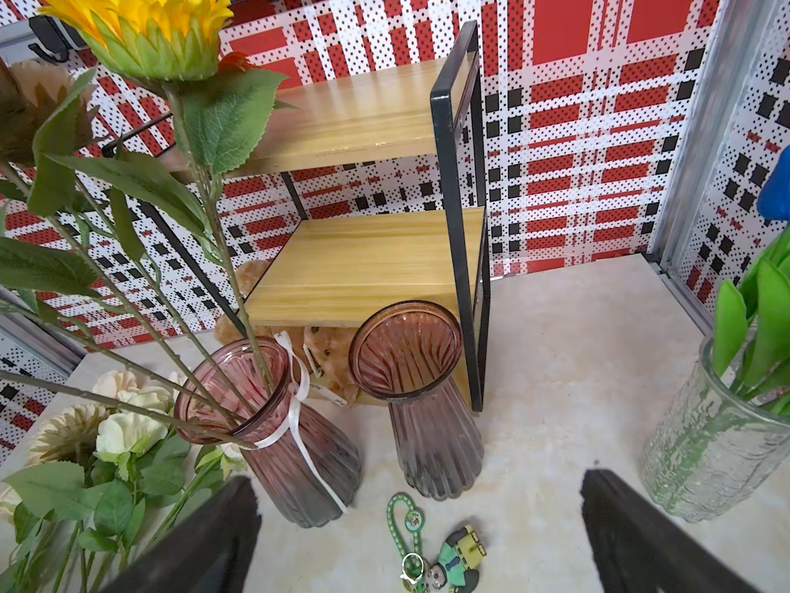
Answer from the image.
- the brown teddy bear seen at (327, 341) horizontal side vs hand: left
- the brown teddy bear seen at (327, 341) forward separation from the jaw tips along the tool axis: 12.9 inches
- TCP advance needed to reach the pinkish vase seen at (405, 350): 8.4 inches
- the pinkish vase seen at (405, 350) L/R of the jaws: left
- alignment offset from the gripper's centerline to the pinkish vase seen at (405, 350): 0.5 inches to the left and 3.8 inches down
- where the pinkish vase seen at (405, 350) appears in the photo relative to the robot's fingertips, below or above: above
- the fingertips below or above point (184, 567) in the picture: above
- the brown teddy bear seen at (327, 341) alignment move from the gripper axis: 4.9 inches to the left and 6.3 inches down
